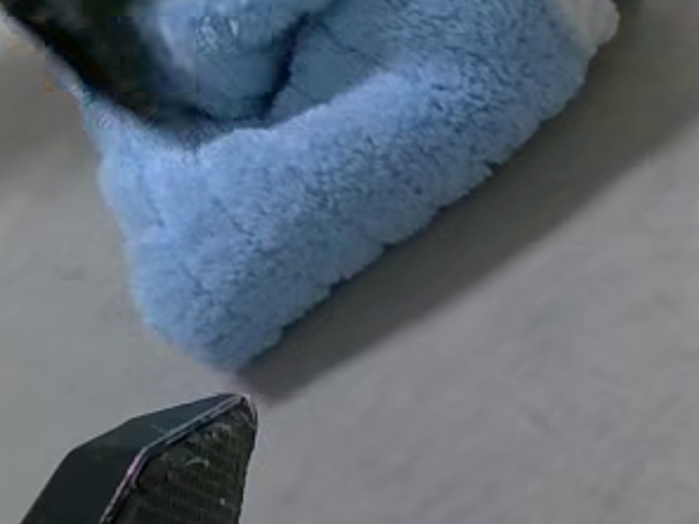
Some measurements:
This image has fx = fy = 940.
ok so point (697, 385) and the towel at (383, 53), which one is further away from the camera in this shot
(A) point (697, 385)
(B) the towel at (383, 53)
B
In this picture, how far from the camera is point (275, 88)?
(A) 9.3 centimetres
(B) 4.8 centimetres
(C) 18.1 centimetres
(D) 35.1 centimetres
C
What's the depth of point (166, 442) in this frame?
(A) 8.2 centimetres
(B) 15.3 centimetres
A
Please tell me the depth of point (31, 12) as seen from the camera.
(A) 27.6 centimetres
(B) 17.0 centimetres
B
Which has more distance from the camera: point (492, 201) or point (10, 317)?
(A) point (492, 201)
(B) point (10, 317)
B
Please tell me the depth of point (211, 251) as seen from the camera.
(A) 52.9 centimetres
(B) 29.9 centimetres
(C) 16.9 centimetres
C
